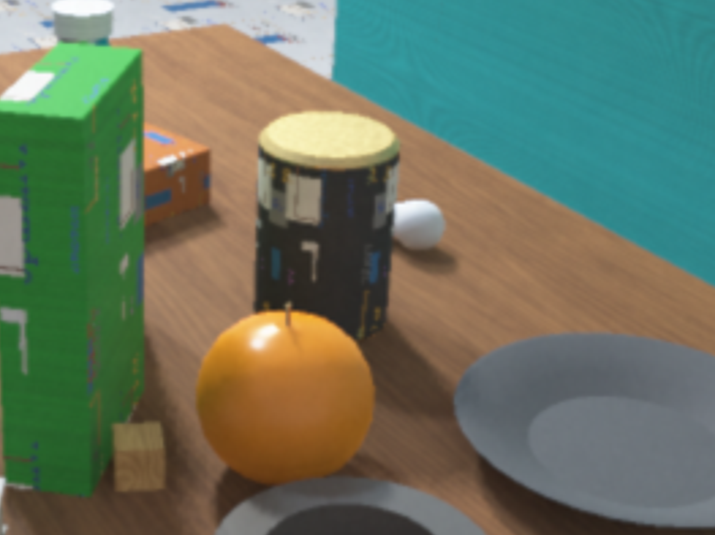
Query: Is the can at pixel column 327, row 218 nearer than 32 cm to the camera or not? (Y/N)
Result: N
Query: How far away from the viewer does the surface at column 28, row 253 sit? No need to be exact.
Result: 58 cm
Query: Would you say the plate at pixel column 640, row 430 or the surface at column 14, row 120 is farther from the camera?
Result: the plate at pixel column 640, row 430
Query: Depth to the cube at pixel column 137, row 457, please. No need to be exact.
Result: 63 cm
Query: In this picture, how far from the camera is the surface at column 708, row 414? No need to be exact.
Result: 72 cm
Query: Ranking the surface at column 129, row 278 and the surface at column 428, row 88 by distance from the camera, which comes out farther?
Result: the surface at column 428, row 88
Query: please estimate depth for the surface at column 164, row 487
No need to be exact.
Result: 64 cm
